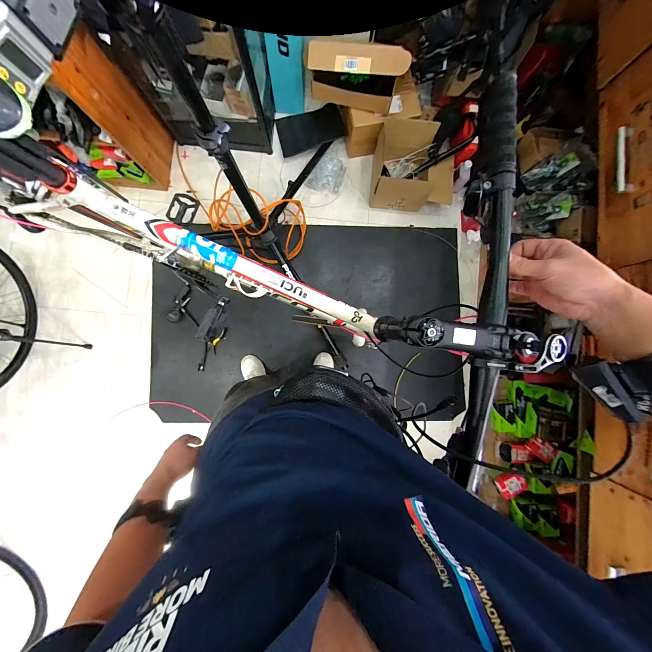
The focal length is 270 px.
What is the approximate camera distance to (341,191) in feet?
4.84

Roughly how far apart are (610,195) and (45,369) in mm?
2457

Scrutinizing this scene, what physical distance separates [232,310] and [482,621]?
1400mm

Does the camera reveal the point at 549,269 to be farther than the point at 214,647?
Yes

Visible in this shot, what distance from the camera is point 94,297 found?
59.04 inches

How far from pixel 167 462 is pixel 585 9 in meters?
2.04

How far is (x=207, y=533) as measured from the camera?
210mm

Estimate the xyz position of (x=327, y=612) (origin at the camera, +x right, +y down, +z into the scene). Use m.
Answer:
(0.001, 0.162, 0.155)

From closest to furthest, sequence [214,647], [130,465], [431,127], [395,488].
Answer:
[214,647]
[395,488]
[431,127]
[130,465]

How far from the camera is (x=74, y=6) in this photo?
0.29 meters

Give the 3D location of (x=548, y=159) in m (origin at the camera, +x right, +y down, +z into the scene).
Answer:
(0.841, -0.628, 1.037)

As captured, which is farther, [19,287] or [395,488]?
[19,287]

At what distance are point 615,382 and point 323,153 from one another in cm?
153.4

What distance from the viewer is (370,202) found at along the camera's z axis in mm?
1460

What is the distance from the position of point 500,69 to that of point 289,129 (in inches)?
39.73

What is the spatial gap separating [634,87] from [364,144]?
940mm

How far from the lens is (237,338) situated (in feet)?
4.68

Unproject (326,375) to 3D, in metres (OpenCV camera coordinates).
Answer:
(0.000, 0.076, 0.417)

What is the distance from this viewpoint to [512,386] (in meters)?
1.31

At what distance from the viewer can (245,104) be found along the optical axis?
1.26 meters

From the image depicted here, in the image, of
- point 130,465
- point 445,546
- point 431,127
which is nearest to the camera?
point 445,546

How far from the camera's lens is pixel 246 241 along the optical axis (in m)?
1.44
